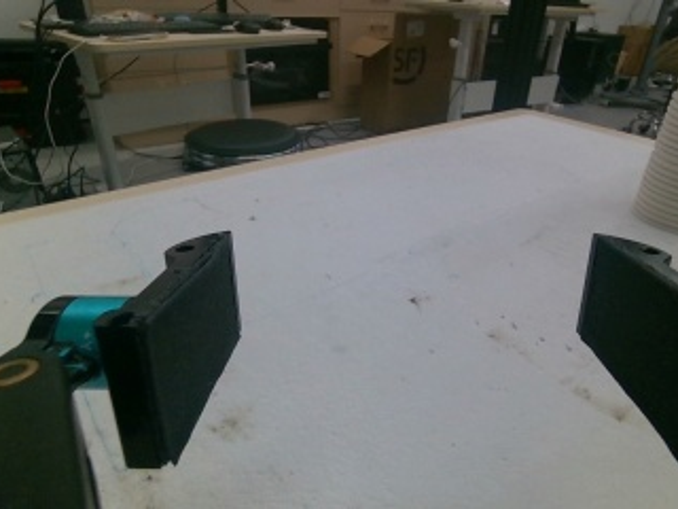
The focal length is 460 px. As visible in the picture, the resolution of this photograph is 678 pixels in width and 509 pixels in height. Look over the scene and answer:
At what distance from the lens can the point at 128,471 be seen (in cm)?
18.0

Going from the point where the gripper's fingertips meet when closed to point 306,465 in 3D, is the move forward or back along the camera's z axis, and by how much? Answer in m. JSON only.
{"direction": "forward", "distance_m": 0.068}

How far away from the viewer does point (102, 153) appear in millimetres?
1663

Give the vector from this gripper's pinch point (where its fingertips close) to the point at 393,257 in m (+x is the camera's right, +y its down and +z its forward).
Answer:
(0.021, -0.005, 0.207)

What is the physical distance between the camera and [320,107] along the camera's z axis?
279.3cm

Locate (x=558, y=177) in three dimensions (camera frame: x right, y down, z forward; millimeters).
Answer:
(229, -81, 465)

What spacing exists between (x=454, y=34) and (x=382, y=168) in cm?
230.8

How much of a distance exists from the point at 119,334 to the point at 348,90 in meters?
2.91

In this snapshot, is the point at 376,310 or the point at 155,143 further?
the point at 155,143

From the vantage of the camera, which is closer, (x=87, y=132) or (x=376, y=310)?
(x=376, y=310)

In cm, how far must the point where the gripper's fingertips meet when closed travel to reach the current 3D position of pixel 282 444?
11.2

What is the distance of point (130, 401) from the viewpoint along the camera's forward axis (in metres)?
0.07

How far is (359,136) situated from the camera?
2.54 metres

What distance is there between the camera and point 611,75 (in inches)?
125.23

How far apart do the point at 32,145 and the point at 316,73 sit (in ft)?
5.00

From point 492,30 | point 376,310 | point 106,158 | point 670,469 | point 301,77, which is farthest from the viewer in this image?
point 301,77

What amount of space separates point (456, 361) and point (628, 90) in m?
3.88

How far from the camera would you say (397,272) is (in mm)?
302

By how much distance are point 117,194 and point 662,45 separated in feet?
12.81

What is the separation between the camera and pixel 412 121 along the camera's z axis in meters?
2.59

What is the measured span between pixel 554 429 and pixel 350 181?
0.978 ft

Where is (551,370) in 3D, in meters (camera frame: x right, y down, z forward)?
(0.108, 0.058, 0.226)

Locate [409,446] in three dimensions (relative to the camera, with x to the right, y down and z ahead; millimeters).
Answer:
(30, 79, 188)

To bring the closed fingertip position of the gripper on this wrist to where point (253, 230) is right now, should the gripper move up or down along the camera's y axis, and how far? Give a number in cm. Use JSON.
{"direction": "up", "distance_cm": 2.6}

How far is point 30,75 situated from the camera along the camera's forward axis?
2165mm

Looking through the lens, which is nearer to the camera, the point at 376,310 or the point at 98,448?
the point at 98,448

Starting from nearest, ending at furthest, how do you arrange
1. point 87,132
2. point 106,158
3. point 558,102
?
point 106,158, point 87,132, point 558,102
